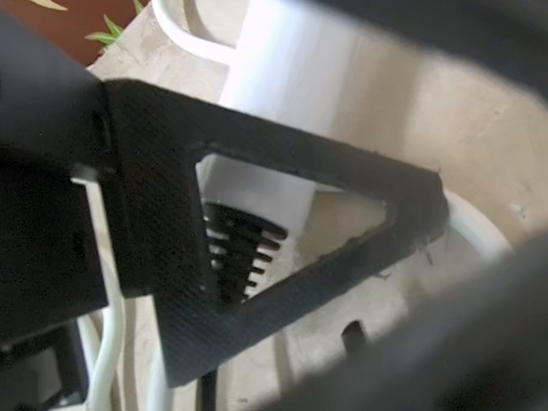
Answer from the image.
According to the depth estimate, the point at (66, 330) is 0.12 m from the camera.
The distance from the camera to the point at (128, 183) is 0.13 m.
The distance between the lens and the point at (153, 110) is 0.13 m.
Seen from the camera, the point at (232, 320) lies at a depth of 0.13 m.
